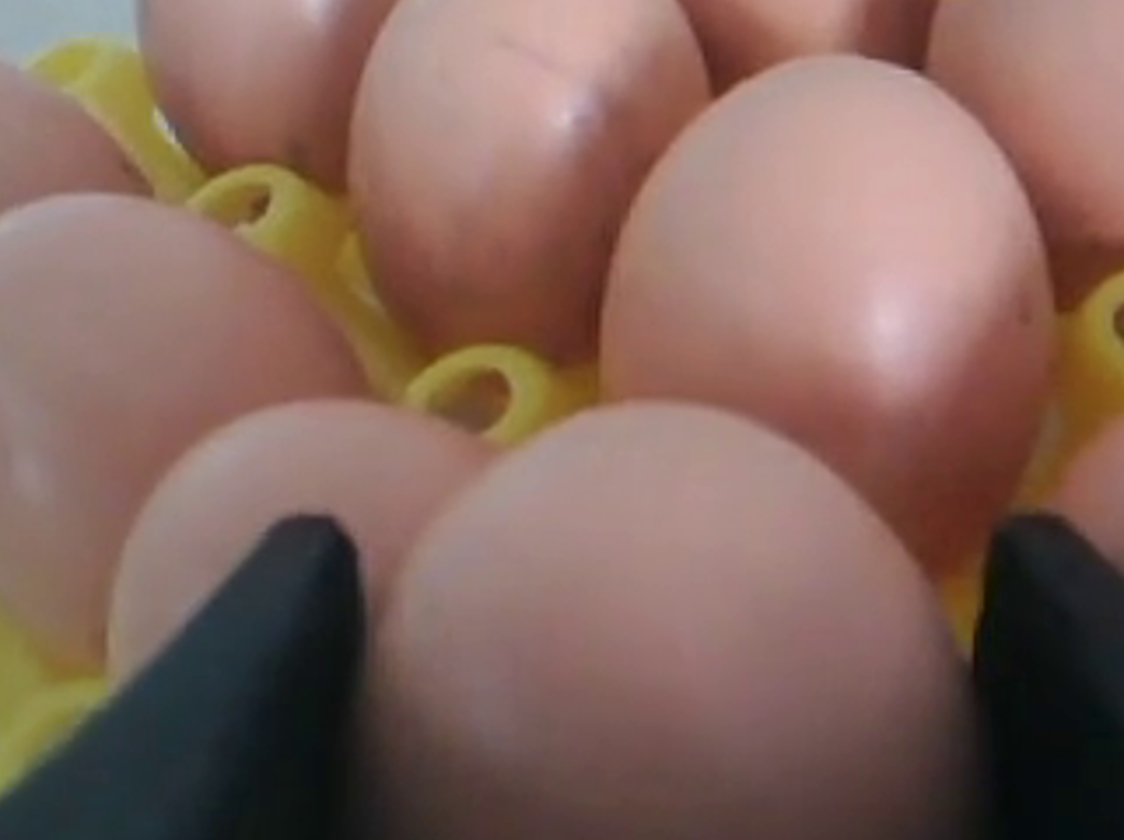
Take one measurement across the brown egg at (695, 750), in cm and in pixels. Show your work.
Physical size ≈ 3.6 cm
Edges: (362, 750), (975, 750)
Size in the image = 975 − 362 = 613 px
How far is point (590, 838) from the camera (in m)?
0.090
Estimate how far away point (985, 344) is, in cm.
15.7
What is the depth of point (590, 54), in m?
0.192
